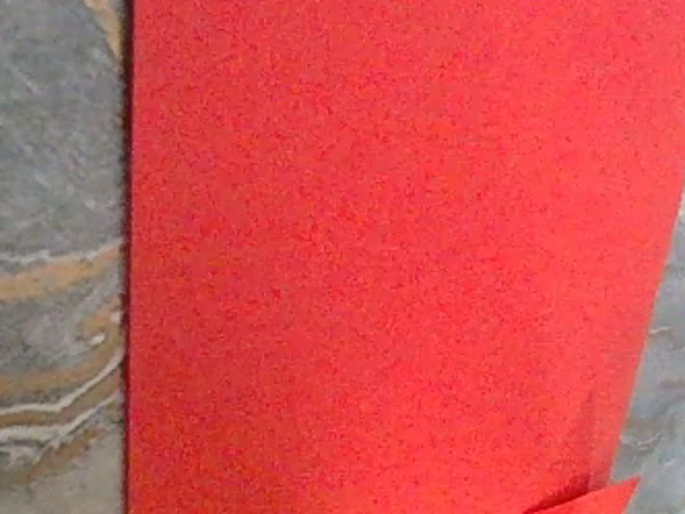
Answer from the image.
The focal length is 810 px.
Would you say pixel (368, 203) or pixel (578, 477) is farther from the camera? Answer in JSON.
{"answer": "pixel (578, 477)"}
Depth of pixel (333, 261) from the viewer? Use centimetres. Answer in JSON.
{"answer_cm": 7.6}
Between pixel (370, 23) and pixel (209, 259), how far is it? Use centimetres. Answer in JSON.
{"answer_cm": 2.5}
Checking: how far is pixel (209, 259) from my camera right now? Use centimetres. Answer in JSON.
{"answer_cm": 6.6}
